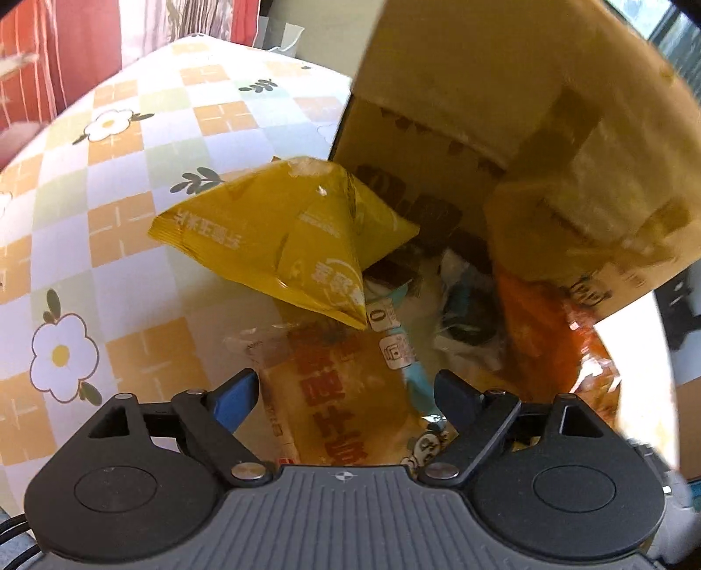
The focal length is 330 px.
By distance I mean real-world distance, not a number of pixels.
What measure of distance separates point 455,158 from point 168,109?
0.276 meters

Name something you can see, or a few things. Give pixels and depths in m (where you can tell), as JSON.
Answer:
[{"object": "orange-printed clear biscuit packet", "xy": [338, 394]}, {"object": "yellow pyramid-shaped bag", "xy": [280, 233], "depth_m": 0.147}]

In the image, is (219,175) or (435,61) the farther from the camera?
(219,175)

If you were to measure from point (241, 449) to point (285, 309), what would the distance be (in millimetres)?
137

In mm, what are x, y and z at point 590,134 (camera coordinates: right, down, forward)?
(137, -91, 127)

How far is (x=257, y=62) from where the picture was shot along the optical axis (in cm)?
33.8

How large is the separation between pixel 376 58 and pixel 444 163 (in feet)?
0.250

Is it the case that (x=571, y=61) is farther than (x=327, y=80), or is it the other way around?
(x=327, y=80)

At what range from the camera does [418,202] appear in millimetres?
216

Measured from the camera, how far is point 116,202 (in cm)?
19.7

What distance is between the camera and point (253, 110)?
28.4 cm

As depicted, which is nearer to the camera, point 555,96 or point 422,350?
point 555,96

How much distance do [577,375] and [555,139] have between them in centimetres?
13.2

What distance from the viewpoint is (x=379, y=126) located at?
0.177m

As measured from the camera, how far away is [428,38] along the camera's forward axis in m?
0.122

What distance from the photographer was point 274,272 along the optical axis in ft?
0.476

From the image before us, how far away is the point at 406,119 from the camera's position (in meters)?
0.167

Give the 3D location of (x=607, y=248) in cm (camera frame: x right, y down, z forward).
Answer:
(18.4, -3.5, 17.5)
